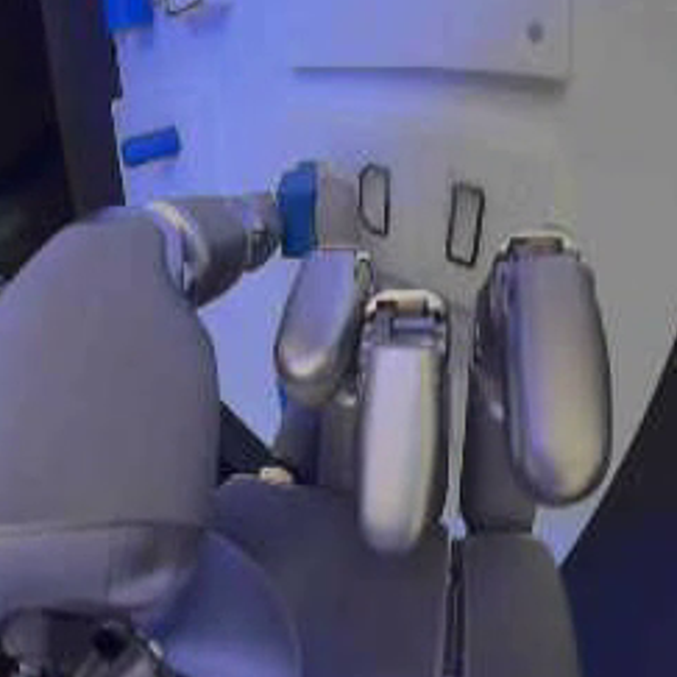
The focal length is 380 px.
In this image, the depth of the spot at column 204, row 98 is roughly 19 cm.
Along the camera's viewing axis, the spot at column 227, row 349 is 30 cm out.
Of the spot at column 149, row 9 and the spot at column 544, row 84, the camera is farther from the spot at column 149, row 9.
